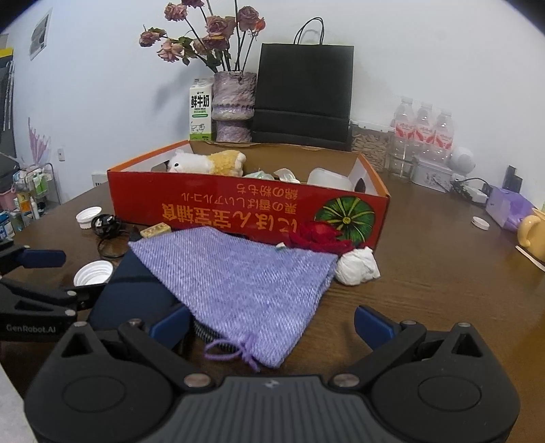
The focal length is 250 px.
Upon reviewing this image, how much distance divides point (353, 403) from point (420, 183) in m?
0.649

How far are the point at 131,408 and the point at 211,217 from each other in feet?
0.771

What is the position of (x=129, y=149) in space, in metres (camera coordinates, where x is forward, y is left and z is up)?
(0.940, 0.639, 0.430)

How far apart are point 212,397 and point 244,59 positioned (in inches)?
31.54

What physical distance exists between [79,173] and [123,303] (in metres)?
1.495

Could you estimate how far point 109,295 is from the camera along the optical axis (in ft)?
0.494

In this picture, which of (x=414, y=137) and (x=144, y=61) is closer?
(x=414, y=137)

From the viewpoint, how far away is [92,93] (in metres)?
0.837

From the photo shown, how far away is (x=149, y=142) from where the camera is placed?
894 millimetres

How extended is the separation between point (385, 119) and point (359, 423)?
76.7 cm

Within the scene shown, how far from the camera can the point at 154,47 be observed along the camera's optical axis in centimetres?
67.6

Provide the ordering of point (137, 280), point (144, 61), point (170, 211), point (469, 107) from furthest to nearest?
point (144, 61) → point (469, 107) → point (170, 211) → point (137, 280)

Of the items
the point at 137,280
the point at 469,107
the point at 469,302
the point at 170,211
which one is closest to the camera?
the point at 137,280

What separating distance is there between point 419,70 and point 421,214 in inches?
19.19

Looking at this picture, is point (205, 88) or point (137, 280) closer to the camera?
point (137, 280)

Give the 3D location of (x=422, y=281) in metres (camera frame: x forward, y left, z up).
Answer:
(0.227, -0.154, -0.036)

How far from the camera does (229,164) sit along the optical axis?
36.8 cm

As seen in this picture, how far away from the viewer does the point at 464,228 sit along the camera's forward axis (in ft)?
1.163

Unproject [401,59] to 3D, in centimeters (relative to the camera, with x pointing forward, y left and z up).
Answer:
(50.3, -36.5, 52.9)

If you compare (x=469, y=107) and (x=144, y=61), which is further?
(x=144, y=61)

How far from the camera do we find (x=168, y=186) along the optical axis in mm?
252

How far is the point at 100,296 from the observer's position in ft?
0.497

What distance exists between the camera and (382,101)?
0.591 m
